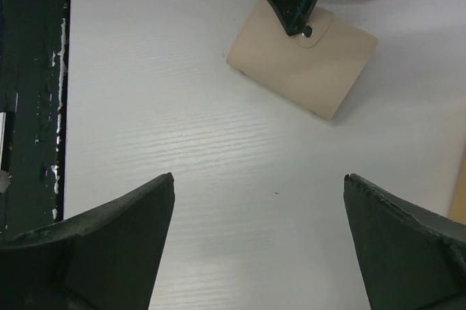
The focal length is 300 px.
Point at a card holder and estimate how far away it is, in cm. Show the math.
Location: (306, 65)
Edges: (246, 20), (354, 80)
Apparent size = sqrt((354 - 246)**2 + (80 - 20)**2) = 124 px
Physical size ~ 10.5 cm
Depth = focal length * physical size / apparent size = 300 * 10.5 / 124 = 25.4 cm
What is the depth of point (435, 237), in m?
0.072
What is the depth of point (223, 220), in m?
0.236
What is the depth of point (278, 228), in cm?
23.5
